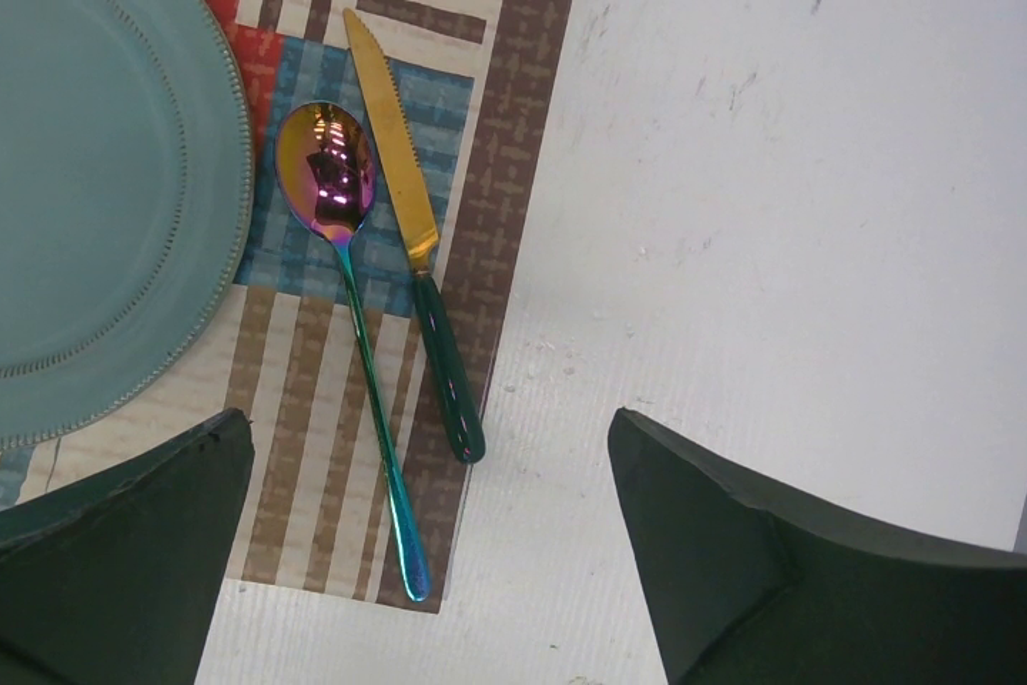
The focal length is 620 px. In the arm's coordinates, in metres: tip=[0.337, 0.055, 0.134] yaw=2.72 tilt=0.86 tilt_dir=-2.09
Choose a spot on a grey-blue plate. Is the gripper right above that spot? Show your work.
Grey-blue plate: pixel (2, 214)
Going straight down, the gripper lands at: (404, 380)
Offset right in the image: about -0.163 m
Offset up in the image: about 0.070 m
Image right, in the arm's axes = (cos(yaw), sin(yaw)) = (cos(2.72), sin(2.72)) = (-0.912, 0.409)
Image up, in the arm's axes = (-sin(yaw), cos(yaw)) = (-0.409, -0.912)
Move = offset right * image right + offset up * image up = -0.163 * (-0.912, 0.409) + 0.070 * (-0.409, -0.912) = (0.120, -0.131) m
New position = tip + move = (0.337, 0.055) + (0.120, -0.131) = (0.457, -0.076) m
Length of the move = sqrt(0.120^2 + (-0.131)^2) = 0.178 m
Lined up (within 0.02 m)? 0.178 >= 0.02, so no
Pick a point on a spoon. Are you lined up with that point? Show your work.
Spoon: pixel (323, 171)
Going straight down, the gripper lands at: (404, 380)
Offset right in the image: about -0.033 m
Offset up in the image: about 0.084 m
Image right, in the arm's axes = (cos(yaw), sin(yaw)) = (cos(2.72), sin(2.72)) = (-0.912, 0.409)
Image up, in the arm's axes = (-sin(yaw), cos(yaw)) = (-0.409, -0.912)
Move = offset right * image right + offset up * image up = -0.033 * (-0.912, 0.409) + 0.084 * (-0.409, -0.912) = (-0.004, -0.090) m
New position = tip + move = (0.337, 0.055) + (-0.004, -0.090) = (0.333, -0.035) m
Length of the move = sqrt((-0.004)^2 + (-0.090)^2) = 0.090 m
Lined up (within 0.02 m)? 0.090 >= 0.02, so no
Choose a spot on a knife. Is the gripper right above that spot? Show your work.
Knife: pixel (394, 143)
Going straight down, the gripper lands at: (404, 380)
Offset right in the image: about -0.004 m
Offset up in the image: about 0.101 m
Image right, in the arm's axes = (cos(yaw), sin(yaw)) = (cos(2.72), sin(2.72)) = (-0.912, 0.409)
Image up, in the arm's axes = (-sin(yaw), cos(yaw)) = (-0.409, -0.912)
Move = offset right * image right + offset up * image up = -0.004 * (-0.912, 0.409) + 0.101 * (-0.409, -0.912) = (-0.038, -0.094) m
New position = tip + move = (0.337, 0.055) + (-0.038, -0.094) = (0.299, -0.039) m
Length of the move = sqrt((-0.038)^2 + (-0.094)^2) = 0.101 m
Lined up (within 0.02 m)? 0.101 >= 0.02, so no
